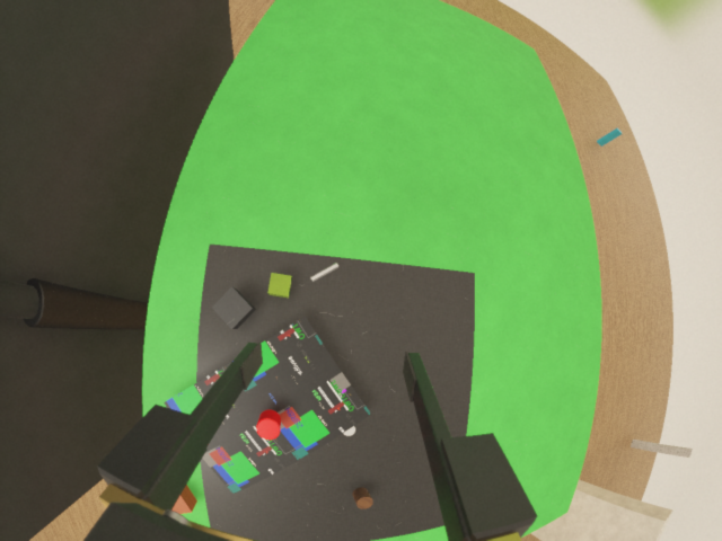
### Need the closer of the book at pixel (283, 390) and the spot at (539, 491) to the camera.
the book at pixel (283, 390)

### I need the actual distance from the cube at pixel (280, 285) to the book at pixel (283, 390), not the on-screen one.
14.2 cm

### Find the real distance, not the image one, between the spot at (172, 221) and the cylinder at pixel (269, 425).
33.3 cm

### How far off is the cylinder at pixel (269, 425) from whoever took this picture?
29.6 cm

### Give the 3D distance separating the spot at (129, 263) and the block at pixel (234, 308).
62.3 cm

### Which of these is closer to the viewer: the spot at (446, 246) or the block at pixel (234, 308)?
the block at pixel (234, 308)

